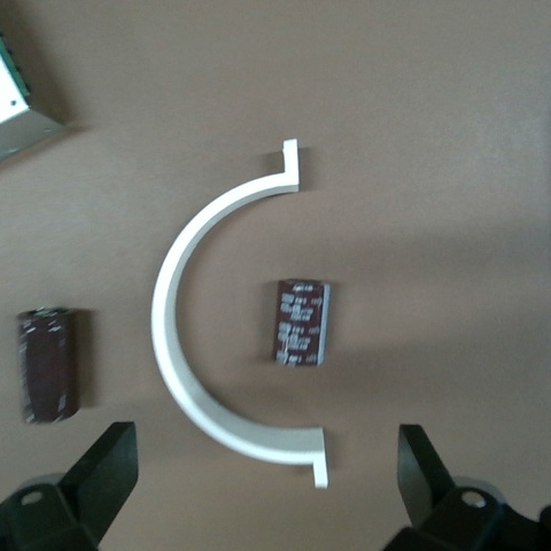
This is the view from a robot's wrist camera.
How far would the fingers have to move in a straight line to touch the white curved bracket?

It's 0.106 meters.

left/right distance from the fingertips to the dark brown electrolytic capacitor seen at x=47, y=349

Around 0.129 meters left.

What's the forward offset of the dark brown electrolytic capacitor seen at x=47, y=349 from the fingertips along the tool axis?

0.086 meters more.

